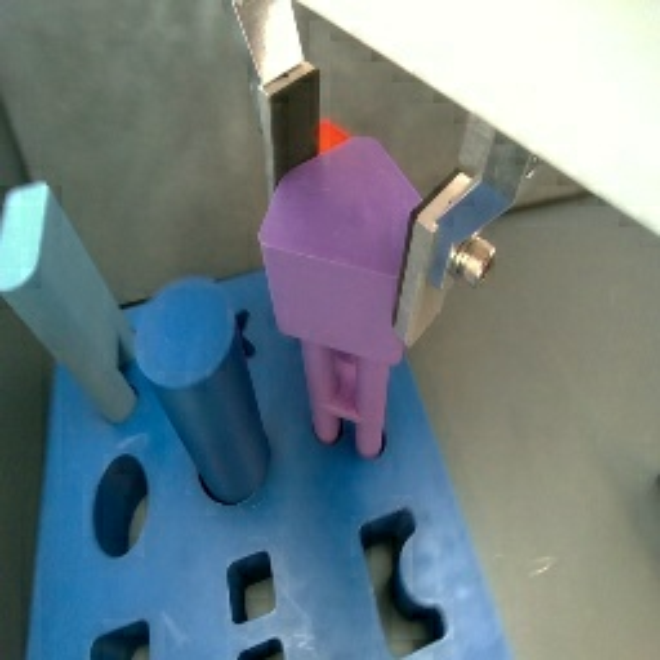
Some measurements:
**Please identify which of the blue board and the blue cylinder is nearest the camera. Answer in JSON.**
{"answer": "blue cylinder"}

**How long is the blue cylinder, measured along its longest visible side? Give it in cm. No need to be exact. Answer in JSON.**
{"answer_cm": 10}

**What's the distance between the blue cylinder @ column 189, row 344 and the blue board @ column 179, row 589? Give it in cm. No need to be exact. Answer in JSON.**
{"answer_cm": 11}

